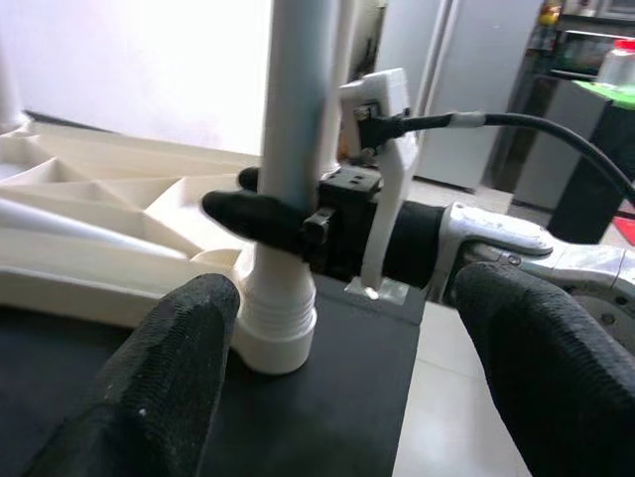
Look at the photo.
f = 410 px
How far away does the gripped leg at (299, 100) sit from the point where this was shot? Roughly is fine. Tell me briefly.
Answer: The depth is 22cm.
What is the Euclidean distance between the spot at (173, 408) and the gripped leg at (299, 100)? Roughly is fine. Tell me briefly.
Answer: Around 19cm, point to point.
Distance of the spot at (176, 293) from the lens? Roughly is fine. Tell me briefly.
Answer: About 8cm.
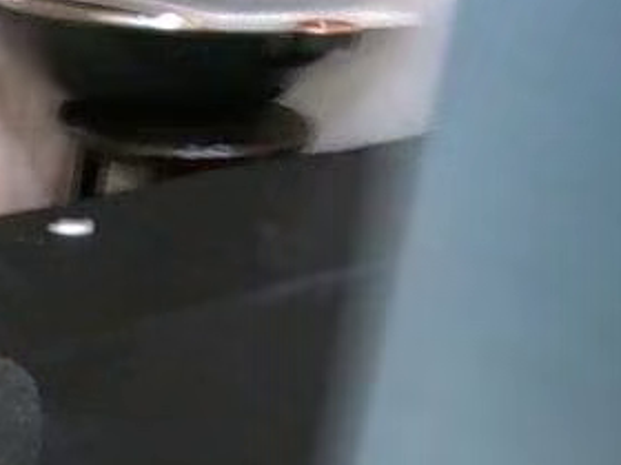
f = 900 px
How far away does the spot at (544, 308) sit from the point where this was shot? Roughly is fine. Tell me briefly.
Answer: The depth is 4cm.
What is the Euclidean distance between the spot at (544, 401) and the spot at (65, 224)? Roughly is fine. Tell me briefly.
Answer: Around 53cm, point to point.
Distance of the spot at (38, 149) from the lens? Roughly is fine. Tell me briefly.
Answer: About 81cm.
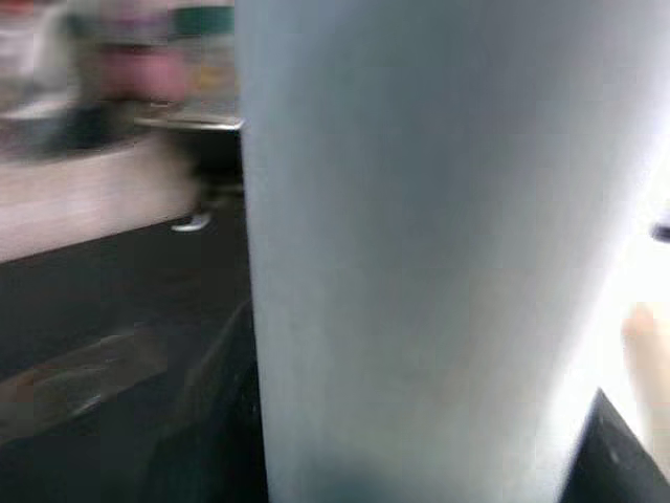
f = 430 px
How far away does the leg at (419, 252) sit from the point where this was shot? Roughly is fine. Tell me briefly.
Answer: The depth is 5cm.
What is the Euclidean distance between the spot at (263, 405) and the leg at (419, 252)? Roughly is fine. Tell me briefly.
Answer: Around 3cm, point to point.
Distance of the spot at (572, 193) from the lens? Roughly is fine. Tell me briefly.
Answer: About 5cm.
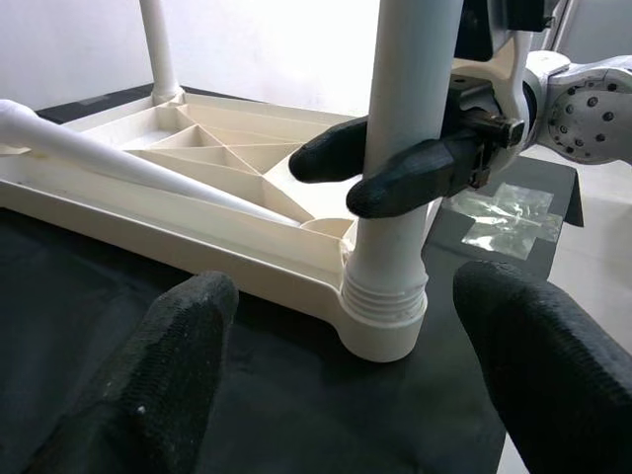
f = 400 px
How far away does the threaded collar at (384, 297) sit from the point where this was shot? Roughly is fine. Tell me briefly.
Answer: The depth is 24cm.
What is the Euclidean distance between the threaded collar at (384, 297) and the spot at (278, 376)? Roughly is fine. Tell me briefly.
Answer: Around 9cm, point to point.
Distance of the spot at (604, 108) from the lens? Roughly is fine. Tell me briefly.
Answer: About 25cm.
